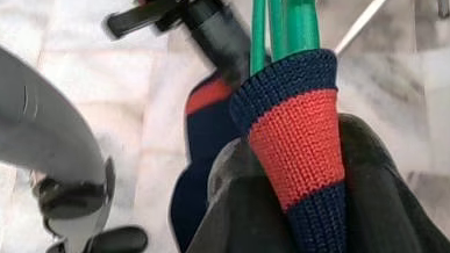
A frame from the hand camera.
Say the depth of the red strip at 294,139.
6.3 cm
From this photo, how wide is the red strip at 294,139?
1.2 cm
